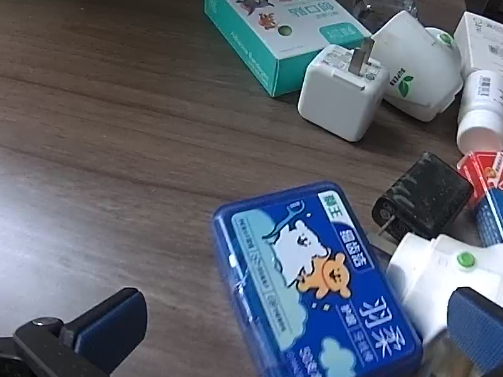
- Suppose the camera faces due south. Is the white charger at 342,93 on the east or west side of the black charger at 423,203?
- East.
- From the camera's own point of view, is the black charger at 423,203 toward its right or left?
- Right.
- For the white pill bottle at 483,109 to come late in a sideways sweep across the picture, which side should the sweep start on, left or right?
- Left.
